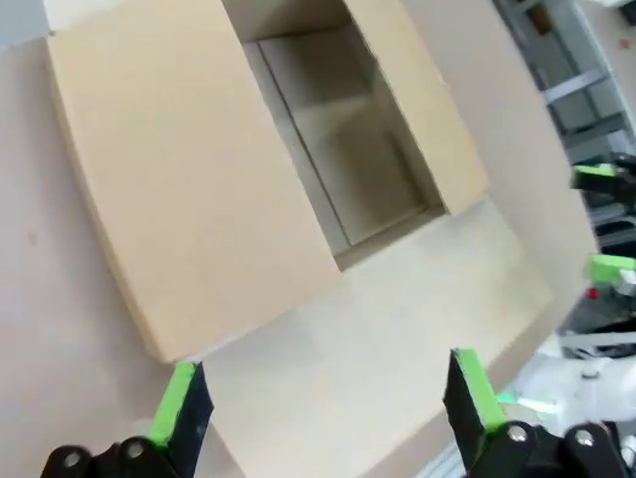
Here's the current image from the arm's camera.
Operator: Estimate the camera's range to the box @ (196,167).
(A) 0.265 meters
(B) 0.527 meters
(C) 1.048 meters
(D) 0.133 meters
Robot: (A) 0.265 meters
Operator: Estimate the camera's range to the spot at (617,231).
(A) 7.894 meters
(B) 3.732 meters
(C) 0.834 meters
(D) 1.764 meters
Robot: (D) 1.764 meters
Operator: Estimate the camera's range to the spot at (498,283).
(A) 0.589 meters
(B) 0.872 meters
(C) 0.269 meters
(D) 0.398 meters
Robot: (D) 0.398 meters
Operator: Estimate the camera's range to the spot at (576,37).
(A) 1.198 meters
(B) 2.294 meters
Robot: (B) 2.294 meters
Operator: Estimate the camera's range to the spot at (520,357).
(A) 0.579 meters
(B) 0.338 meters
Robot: (A) 0.579 meters
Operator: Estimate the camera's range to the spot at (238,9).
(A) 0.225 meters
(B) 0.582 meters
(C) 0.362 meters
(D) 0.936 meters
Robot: (C) 0.362 meters
